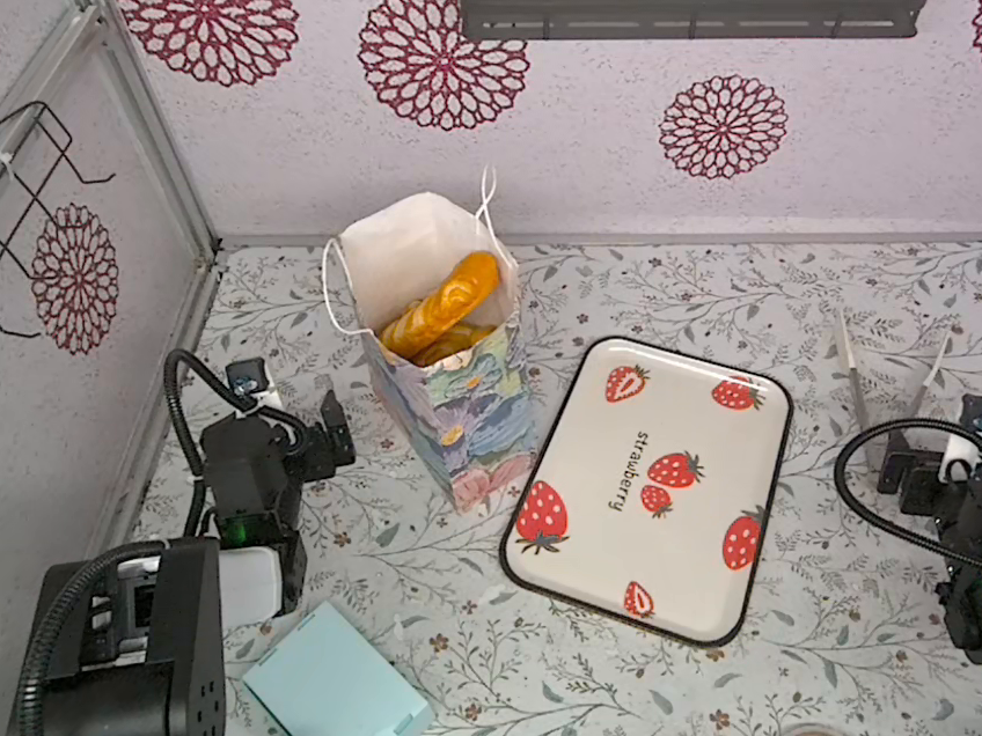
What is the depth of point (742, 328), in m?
1.14
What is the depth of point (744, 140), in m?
1.17
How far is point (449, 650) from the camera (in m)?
0.88
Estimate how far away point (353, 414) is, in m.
1.06
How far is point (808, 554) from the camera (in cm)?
94.0
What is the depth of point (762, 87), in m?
1.10
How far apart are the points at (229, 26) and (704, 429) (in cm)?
74.2
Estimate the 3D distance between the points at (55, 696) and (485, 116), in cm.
83.4
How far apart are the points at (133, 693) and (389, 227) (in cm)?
54.0
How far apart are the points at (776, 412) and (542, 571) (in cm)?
34.5
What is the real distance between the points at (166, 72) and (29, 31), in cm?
18.4
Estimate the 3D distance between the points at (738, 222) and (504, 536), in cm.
60.3
